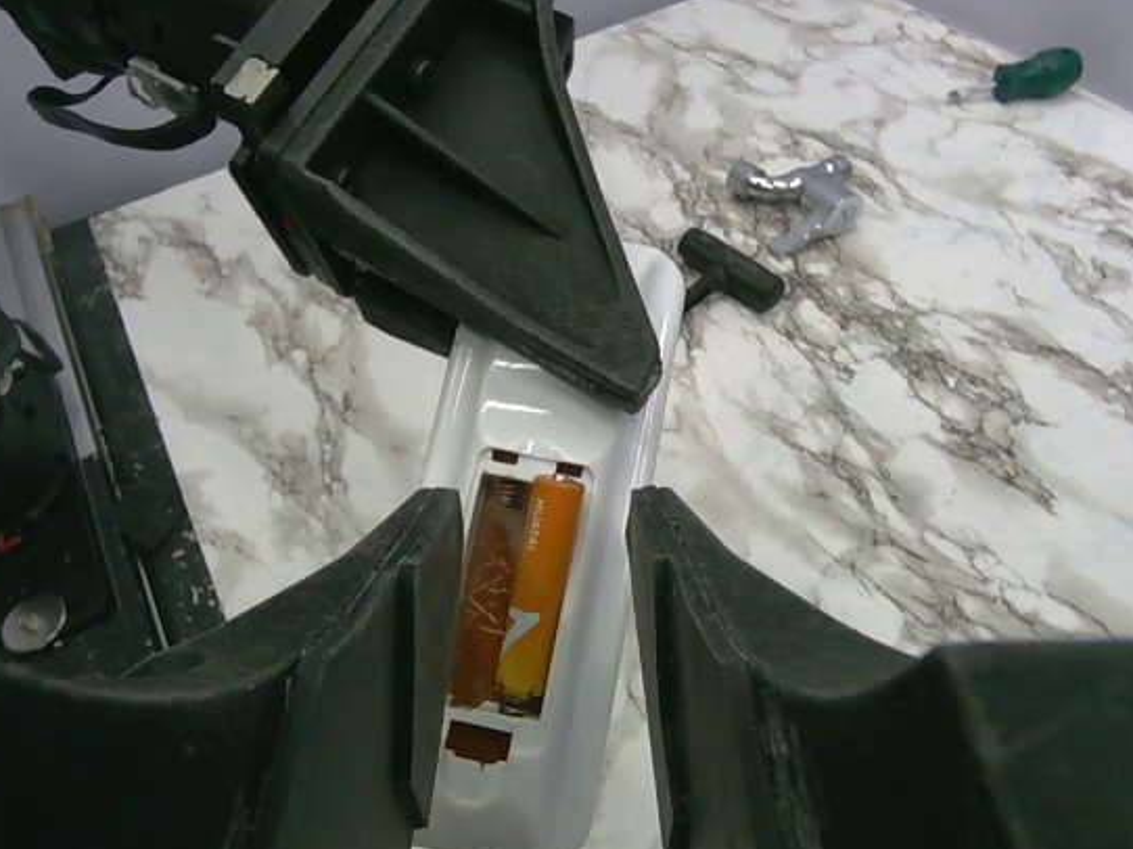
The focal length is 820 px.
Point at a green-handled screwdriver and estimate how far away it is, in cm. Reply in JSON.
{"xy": [1054, 70], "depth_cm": 61.1}
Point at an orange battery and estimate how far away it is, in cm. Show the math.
Pixel: (557, 498)
Endpoints: (518, 709), (560, 478)
Apparent size = √((560 − 518)² + (709 − 478)²) = 235 px
Physical size ≈ 4.5 cm
Depth = focal length × physical size ÷ apparent size = 820 × 4.5 ÷ 235 = 15.7 cm
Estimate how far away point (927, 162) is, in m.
0.591
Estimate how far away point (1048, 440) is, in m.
0.435
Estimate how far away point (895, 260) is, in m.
0.528
